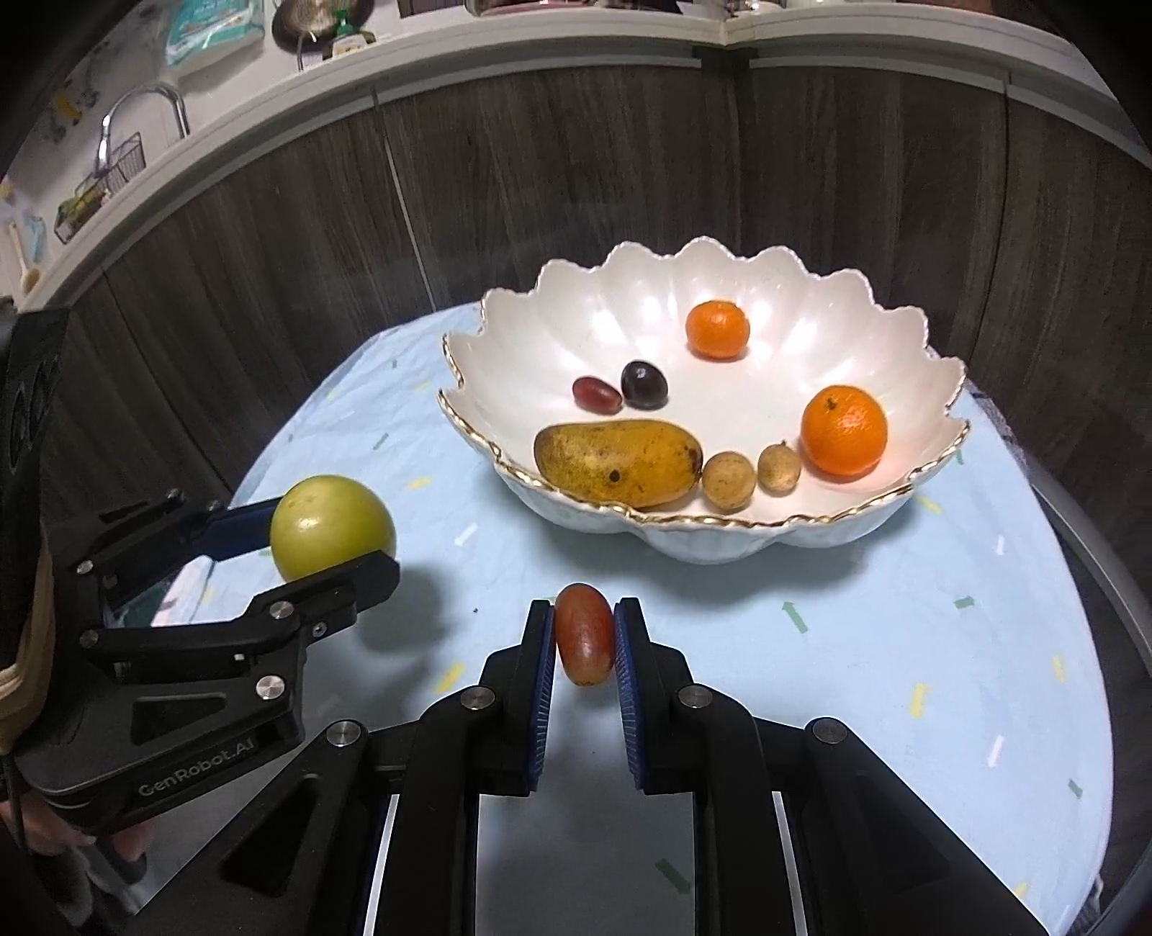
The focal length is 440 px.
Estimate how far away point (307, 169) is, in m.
0.30
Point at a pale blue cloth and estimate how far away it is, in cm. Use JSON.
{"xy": [901, 649], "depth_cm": 14.1}
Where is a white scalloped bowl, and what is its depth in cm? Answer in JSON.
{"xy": [937, 404], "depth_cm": 16.3}
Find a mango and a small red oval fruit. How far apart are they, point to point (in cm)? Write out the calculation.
Mango: at (620, 461), depth ≈ 17.6 cm
Small red oval fruit: at (585, 634), depth ≈ 11.3 cm
Offset in the image plane ≈ 5.2 cm
Depth offset = 17.6 - 11.3 = 6.3 cm
Total distance = √(offset in the image plane² + depth offset²) = √(5.2² + 6.3²) = 8.2 cm
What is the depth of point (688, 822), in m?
0.12
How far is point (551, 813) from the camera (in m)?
0.12
